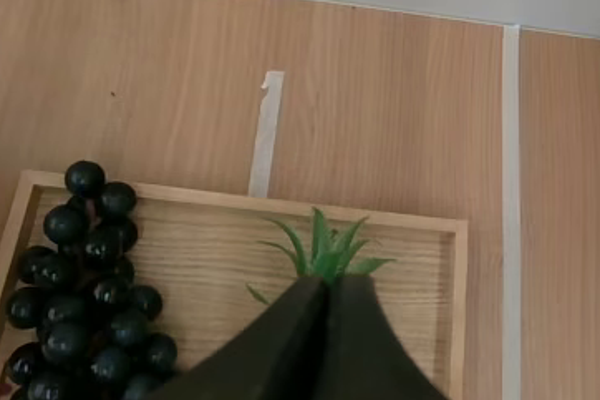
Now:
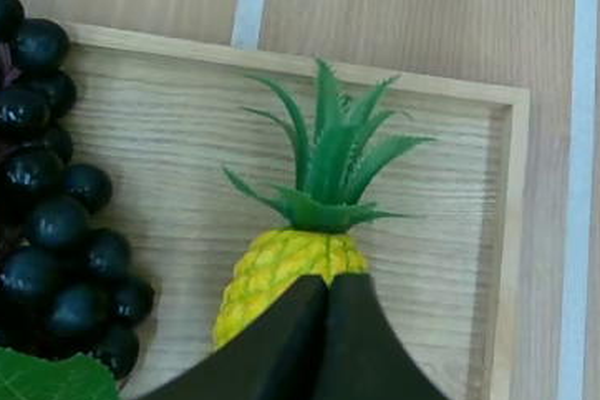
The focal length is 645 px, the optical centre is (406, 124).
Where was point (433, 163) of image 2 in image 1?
[398, 278]
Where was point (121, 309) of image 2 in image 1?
hidden
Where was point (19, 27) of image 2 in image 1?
[103, 188]
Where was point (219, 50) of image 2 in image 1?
[240, 199]
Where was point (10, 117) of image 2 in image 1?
[96, 252]
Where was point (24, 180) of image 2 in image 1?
[104, 297]
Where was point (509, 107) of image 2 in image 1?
[453, 234]
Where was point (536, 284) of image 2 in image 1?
[481, 370]
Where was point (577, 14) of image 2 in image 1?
[504, 161]
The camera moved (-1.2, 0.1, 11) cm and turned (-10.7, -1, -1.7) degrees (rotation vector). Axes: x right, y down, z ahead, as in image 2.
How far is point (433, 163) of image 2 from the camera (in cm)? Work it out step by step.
In image 1: (398, 278)
Lens distortion: small
With the camera's turn undone = (398, 278) rotated by (10.7, 1, 1.7) degrees = (407, 155)
Parallax in x = 407 − 433 = -26 px
Pixels from centre = 407 − 406 = 1 px
Depth = (focal length × move right − pixels from centre × move ahead) / parallax = (645 × (-1.2) − 1 × 11) / (-26) = (-774 − 11) / (-26) = -785 / (-26) = 30.2 cm
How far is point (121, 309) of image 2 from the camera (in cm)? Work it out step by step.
In image 1: hidden, so can't triangulate
Depth by eye ≈ 24.2 cm
